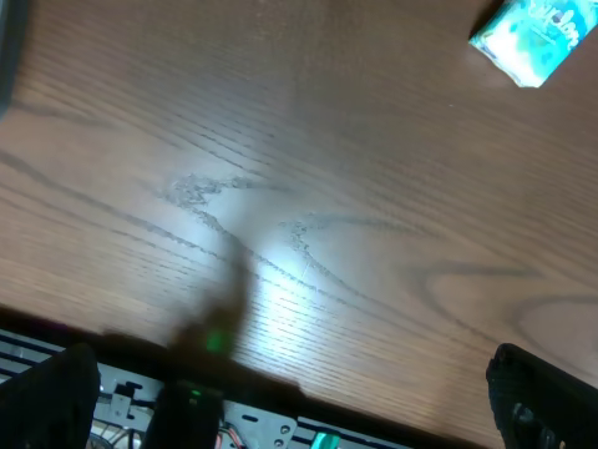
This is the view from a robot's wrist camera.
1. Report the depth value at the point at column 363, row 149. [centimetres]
30.9 centimetres.
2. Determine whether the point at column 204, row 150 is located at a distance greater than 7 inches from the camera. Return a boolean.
True
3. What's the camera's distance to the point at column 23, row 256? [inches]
13.8 inches.
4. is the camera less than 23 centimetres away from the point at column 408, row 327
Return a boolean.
False
